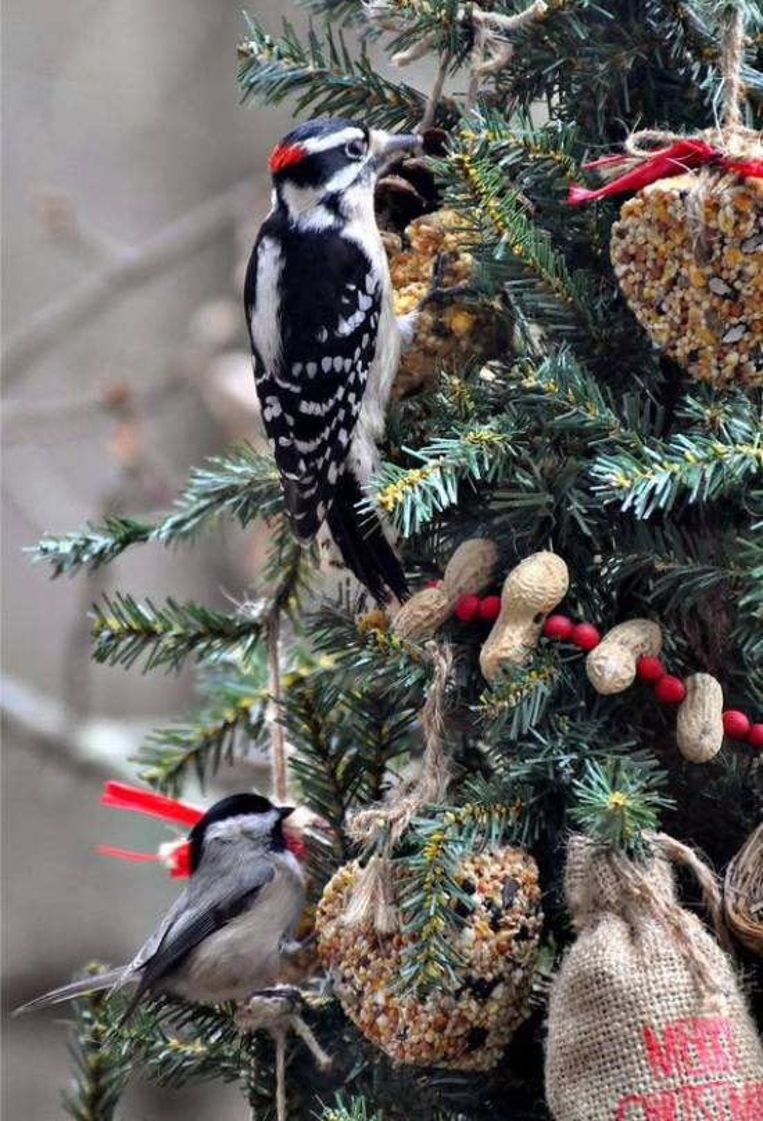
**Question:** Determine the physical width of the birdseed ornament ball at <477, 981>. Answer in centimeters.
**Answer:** 7.0 centimeters

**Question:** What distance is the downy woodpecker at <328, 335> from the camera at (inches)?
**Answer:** 27.8 inches

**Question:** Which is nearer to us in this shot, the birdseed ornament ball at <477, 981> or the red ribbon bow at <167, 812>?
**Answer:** The birdseed ornament ball

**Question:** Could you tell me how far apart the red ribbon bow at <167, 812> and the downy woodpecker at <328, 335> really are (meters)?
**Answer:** 0.172 meters

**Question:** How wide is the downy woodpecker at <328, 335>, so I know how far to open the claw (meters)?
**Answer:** 0.054 meters

